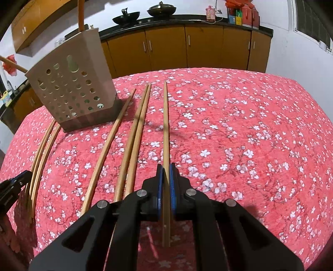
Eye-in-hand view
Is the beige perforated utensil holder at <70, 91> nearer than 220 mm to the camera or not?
Yes.
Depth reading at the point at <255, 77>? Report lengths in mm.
259 mm.
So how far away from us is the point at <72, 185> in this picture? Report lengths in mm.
122 mm.
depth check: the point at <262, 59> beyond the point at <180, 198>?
Yes.
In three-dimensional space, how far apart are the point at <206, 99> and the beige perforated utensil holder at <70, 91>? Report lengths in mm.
212 mm.
